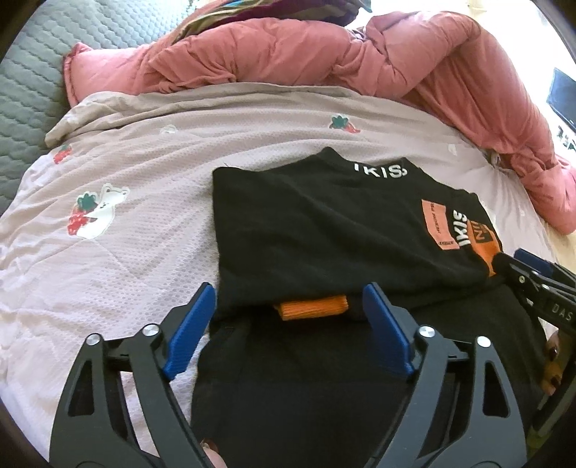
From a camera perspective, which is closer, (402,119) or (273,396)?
(273,396)

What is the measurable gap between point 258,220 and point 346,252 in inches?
3.12

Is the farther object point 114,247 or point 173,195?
point 173,195

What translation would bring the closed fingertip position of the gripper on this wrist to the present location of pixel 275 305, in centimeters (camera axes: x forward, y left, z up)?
(1.3, 0.8, -1.6)

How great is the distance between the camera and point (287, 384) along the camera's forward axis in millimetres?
113

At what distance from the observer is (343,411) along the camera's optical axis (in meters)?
0.100

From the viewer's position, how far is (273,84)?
1.228ft

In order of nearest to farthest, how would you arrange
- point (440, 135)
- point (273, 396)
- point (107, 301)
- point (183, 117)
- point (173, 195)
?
1. point (273, 396)
2. point (107, 301)
3. point (173, 195)
4. point (183, 117)
5. point (440, 135)

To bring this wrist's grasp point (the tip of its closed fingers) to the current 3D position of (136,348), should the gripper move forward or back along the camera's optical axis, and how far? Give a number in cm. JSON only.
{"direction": "back", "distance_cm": 7.4}

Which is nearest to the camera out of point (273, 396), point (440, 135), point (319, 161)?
point (273, 396)

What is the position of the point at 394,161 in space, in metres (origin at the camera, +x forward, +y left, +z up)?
(0.296, -0.161, 0.102)

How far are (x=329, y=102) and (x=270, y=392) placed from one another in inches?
18.67

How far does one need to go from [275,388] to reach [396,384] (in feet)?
0.272

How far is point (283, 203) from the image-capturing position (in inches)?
7.94

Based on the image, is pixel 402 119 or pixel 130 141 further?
pixel 402 119

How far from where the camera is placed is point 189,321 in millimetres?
79

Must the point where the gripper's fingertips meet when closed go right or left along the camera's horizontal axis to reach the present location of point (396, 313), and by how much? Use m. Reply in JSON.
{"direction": "right", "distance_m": 0.046}

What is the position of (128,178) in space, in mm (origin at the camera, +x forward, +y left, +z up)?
(230, 207, 67)

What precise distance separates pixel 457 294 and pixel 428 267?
0.172 feet

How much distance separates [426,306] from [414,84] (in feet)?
1.596

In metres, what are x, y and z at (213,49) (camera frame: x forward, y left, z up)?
(0.309, 0.145, 0.351)

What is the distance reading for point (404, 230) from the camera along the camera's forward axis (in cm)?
21.1

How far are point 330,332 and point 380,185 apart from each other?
0.193 meters

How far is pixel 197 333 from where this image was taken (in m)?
0.084

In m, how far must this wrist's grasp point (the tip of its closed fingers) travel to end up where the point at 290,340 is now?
0.040

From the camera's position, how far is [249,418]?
9.3 centimetres

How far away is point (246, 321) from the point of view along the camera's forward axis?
5.51 inches
